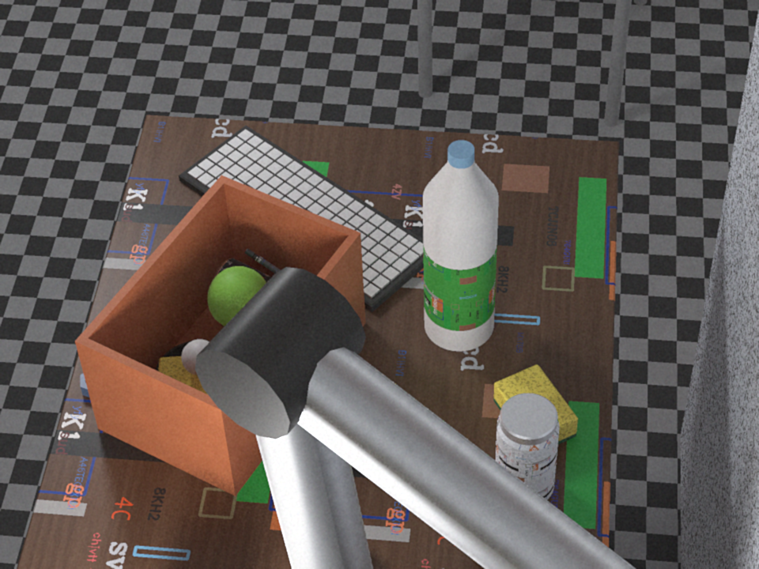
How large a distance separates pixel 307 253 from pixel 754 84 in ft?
1.996

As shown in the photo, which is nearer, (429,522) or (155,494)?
(429,522)

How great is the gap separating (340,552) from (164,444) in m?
0.515

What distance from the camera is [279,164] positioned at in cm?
231.5

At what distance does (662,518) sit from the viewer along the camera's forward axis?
276.4cm

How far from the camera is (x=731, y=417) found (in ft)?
7.097

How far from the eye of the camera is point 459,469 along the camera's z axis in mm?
1335

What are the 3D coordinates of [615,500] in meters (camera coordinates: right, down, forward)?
(0.389, 0.357, 2.788)

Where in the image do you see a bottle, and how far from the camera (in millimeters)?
(459, 252), 1972 millimeters

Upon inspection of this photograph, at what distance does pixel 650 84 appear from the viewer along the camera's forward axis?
11.270 ft

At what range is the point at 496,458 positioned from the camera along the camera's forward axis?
1.931 m

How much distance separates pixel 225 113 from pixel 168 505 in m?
1.562

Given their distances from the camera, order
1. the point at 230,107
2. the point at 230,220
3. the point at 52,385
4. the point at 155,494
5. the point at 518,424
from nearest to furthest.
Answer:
the point at 518,424, the point at 155,494, the point at 230,220, the point at 52,385, the point at 230,107

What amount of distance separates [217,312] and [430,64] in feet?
4.756

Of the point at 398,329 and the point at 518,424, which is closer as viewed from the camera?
the point at 518,424

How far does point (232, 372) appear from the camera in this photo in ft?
4.378

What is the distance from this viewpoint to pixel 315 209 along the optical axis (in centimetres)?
225.4

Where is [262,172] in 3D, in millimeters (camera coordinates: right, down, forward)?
(-159, -152, 2302)
